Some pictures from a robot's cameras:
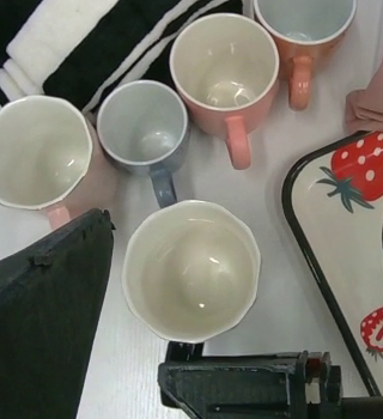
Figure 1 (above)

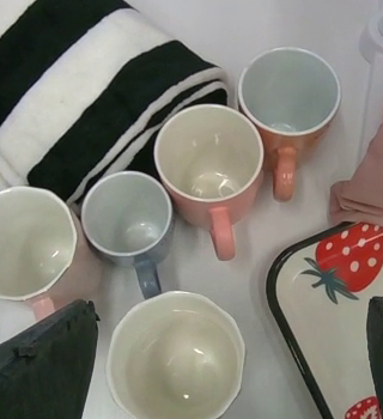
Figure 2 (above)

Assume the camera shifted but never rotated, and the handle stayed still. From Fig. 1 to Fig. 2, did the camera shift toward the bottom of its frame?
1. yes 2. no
2
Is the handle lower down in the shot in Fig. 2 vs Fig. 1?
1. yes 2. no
1
